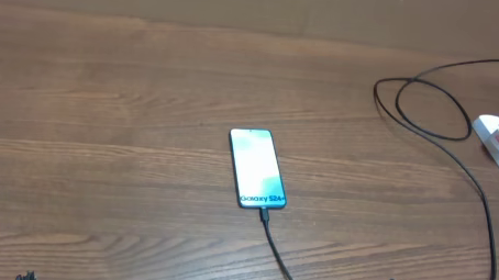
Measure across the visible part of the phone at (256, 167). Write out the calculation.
Physical span ≈ 7.5 cm
Edge pixels: (234, 171), (277, 165)
Span in pixels = √((277 - 234)² + (171 - 165)²) = 43 px
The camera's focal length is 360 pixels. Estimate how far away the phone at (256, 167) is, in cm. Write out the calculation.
Depth = focal length · physical span / span in pixels = 360 · 7.5 / 43 = 62.8 cm
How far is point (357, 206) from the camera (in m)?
0.58
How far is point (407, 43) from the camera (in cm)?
88.2
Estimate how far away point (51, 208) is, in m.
0.50
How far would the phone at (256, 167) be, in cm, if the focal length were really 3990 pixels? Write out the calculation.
Depth = focal length · physical span / span in pixels = 3990 · 7.5 / 43 = 695.9 cm
